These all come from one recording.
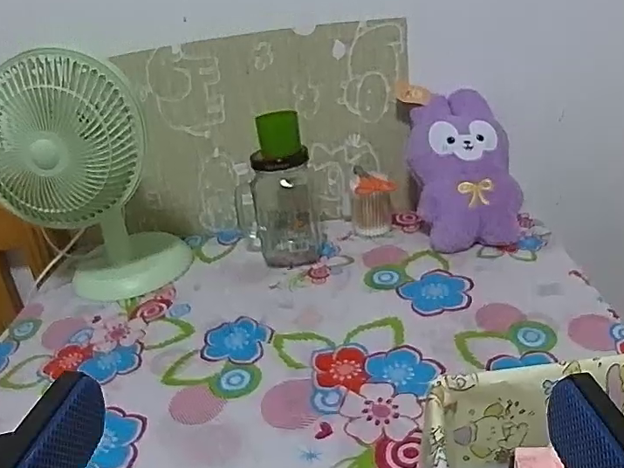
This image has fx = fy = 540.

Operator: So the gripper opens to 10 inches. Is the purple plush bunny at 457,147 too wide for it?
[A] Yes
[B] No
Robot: B
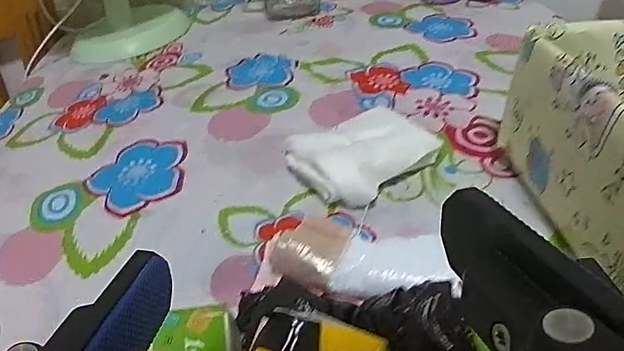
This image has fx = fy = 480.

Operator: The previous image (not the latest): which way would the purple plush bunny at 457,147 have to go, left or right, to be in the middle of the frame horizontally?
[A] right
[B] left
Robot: B
